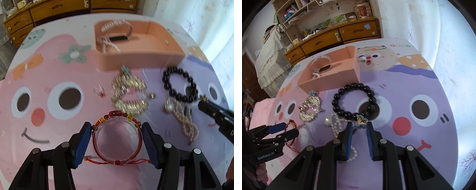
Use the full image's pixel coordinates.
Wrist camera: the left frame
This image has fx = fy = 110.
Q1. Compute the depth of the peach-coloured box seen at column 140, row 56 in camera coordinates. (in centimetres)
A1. 17.3 centimetres

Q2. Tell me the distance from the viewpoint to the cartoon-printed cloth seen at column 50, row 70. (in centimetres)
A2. 19.1 centimetres

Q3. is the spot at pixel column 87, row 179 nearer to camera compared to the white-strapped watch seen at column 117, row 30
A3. Yes

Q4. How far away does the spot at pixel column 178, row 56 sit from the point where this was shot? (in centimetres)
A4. 17.9 centimetres

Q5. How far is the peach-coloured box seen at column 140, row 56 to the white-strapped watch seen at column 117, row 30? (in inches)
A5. 5.0 inches

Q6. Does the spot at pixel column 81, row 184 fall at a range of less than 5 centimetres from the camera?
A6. No

